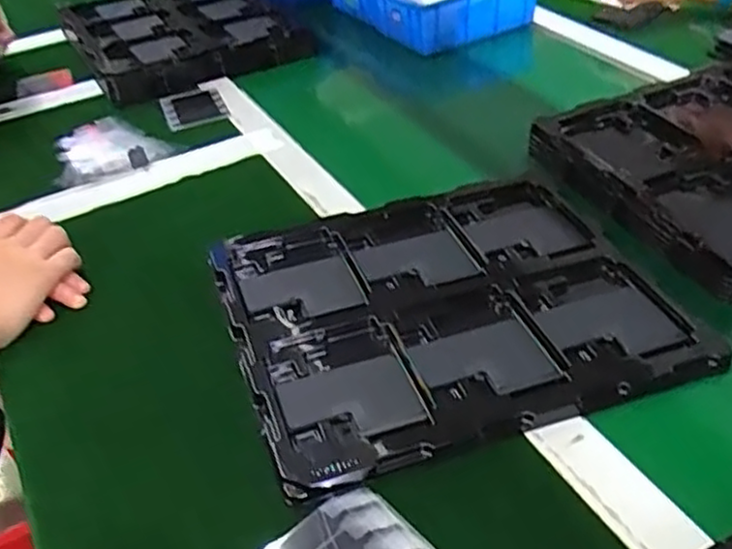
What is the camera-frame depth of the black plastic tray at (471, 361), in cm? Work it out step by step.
Edges: (280, 486), (731, 348)
True span parallel to the image plane ≈ 37.0 cm
Span in the image = √((731 - 280)² + (486 - 348)²) = 472 px
Focal length ≈ 710 px
Depth = focal length · true span / span in the image = 710 · 37.0 / 472 = 55.7 cm
